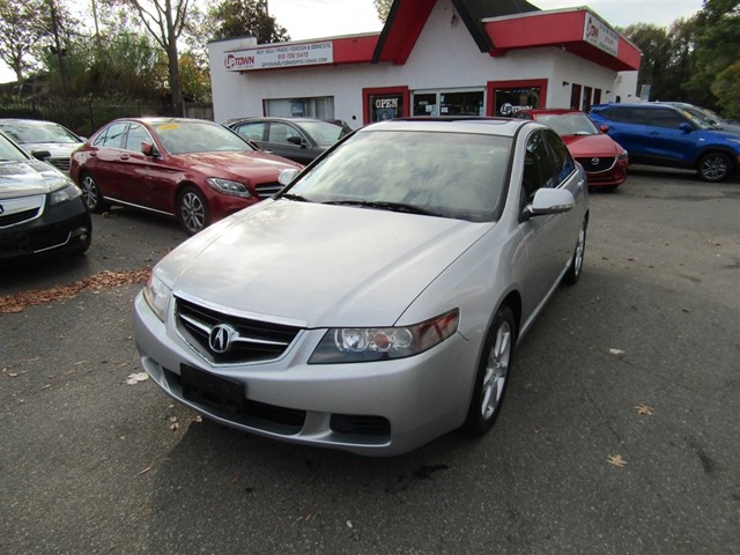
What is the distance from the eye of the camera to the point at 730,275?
570cm

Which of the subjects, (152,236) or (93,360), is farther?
(152,236)

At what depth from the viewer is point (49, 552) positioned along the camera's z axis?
2102 millimetres

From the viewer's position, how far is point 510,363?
10.0 ft

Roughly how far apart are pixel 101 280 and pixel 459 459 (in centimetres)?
423

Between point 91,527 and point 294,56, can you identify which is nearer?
point 91,527

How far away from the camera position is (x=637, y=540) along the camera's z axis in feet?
7.08

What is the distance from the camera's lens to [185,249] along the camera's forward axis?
3016 mm

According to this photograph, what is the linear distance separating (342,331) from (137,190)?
21.0 feet

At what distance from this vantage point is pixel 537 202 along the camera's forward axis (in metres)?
3.11

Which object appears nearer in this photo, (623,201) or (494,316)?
(494,316)

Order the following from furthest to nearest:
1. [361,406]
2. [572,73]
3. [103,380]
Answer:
[572,73] → [103,380] → [361,406]

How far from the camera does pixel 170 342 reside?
2.51m

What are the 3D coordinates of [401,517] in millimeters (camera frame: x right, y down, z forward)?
(135, 1020, 2279)

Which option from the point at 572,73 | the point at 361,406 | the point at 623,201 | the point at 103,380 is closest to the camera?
the point at 361,406

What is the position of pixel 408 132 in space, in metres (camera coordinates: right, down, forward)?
(0.28, -1.04, 3.84)

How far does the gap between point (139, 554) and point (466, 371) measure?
4.98 ft

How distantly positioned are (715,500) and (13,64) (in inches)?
2134

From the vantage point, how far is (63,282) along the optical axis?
530 centimetres

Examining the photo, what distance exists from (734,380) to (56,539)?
3.87 m

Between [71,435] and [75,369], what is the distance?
33.0 inches

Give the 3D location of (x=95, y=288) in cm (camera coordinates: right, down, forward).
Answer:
(-262, 10, 512)

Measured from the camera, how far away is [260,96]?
20828mm
